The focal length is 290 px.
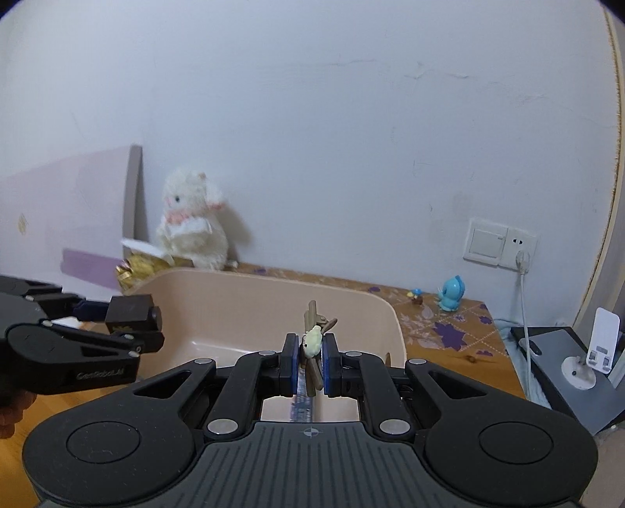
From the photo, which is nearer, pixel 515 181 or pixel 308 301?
pixel 308 301

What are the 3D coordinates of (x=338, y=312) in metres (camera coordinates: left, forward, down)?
(-0.032, 0.352, 0.047)

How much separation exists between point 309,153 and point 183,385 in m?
0.55

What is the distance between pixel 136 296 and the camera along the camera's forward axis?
0.710 ft

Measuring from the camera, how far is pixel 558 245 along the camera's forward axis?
19.22 inches

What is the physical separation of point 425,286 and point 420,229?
0.13m

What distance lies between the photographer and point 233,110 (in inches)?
21.21

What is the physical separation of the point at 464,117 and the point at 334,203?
0.32 metres

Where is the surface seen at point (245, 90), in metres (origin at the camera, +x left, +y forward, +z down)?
(0.141, 0.515, -0.386)

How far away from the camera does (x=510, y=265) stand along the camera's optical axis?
0.53m

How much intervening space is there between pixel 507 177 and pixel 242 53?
2.004 feet

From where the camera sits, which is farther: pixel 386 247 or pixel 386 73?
pixel 386 247

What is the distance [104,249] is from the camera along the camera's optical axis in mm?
645

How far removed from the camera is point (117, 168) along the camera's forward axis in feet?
1.94

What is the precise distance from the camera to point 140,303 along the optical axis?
0.695ft

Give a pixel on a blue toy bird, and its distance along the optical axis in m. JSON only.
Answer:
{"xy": [450, 299], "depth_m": 0.524}

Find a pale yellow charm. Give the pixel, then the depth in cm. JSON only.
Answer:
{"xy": [312, 340], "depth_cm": 12.8}

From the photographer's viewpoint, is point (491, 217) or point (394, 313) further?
point (491, 217)

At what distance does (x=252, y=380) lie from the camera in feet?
0.25

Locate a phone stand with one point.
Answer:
[589,356]
